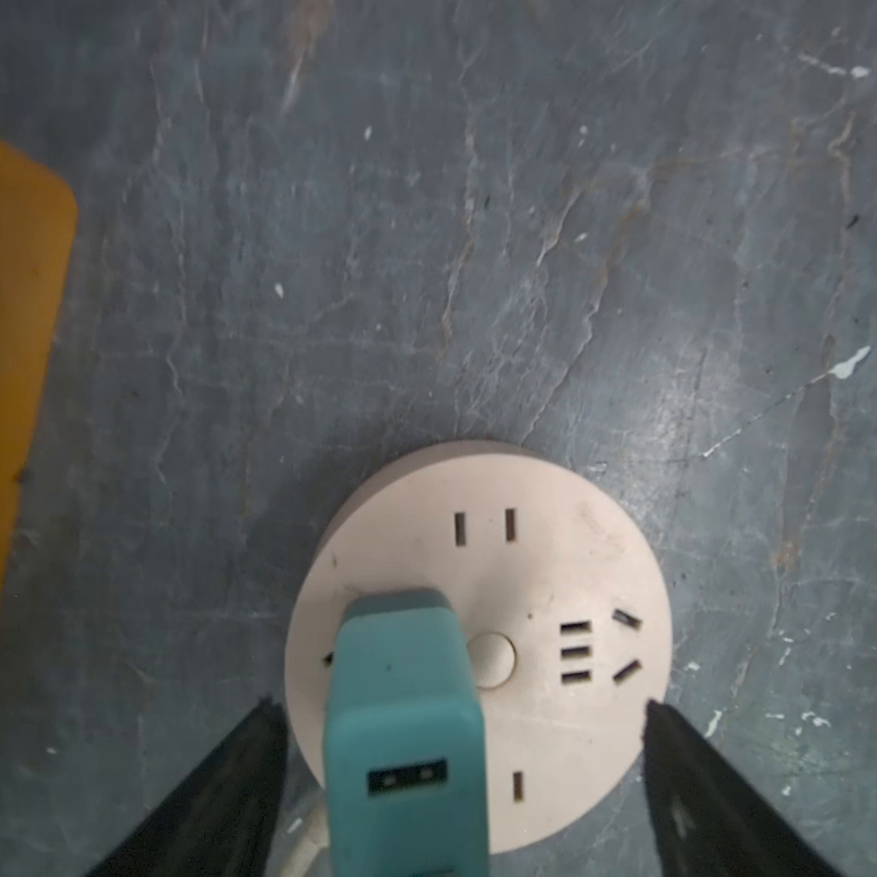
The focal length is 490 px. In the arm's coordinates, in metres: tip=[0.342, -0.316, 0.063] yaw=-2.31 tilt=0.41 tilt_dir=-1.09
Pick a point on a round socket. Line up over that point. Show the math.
Round socket: at (566, 578)
Where the gripper would land: (461, 729)
Error right in the image ≈ 0.032 m
Error up in the image ≈ 0.017 m
Image right, in the arm's axes = (cos(yaw), sin(yaw)) = (cos(-2.31), sin(-2.31)) = (-0.674, -0.739)
Image up, in the arm's axes = (-sin(yaw), cos(yaw)) = (0.739, -0.674)
Move = error right * image right + error up * image up = 0.032 * (-0.674, -0.739) + 0.017 * (0.739, -0.674) = (-0.009, -0.035) m
New position = tip + move = (0.342, -0.316) + (-0.009, -0.035) = (0.333, -0.351) m
Distance to move = sqrt((-0.009)^2 + (-0.035)^2) = 0.036 m
Already lined up (within 0.02 m)? 0.036 >= 0.02, so no
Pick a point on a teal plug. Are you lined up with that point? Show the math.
Teal plug: at (403, 706)
Where the gripper would land: (461, 729)
Error right in the image ≈ -0.011 m
Error up in the image ≈ 0.013 m
Image right, in the arm's axes = (cos(yaw), sin(yaw)) = (cos(-2.31), sin(-2.31)) = (-0.674, -0.739)
Image up, in the arm's axes = (-sin(yaw), cos(yaw)) = (0.739, -0.674)
Move = error right * image right + error up * image up = -0.011 * (-0.674, -0.739) + 0.013 * (0.739, -0.674) = (0.017, -0.001) m
New position = tip + move = (0.342, -0.316) + (0.017, -0.001) = (0.359, -0.317) m
Distance to move = sqrt(0.017^2 + (-0.001)^2) = 0.017 m
Lined up (within 0.02 m)? 0.017 < 0.02, so yes
